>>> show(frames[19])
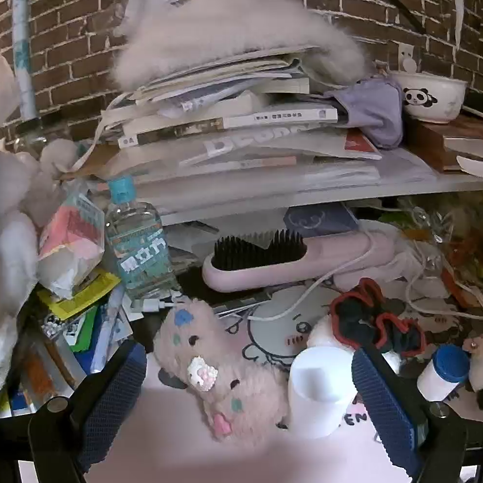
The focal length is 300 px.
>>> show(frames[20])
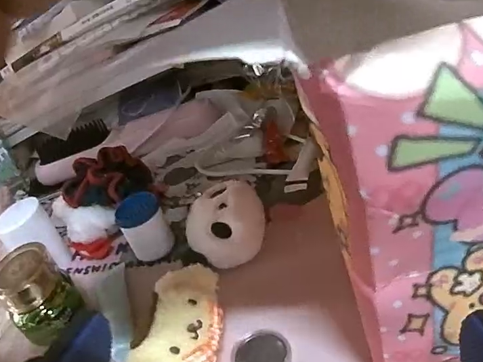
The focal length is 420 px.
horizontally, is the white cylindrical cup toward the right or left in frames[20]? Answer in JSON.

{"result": "left"}

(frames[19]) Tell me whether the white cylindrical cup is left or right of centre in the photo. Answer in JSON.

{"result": "right"}

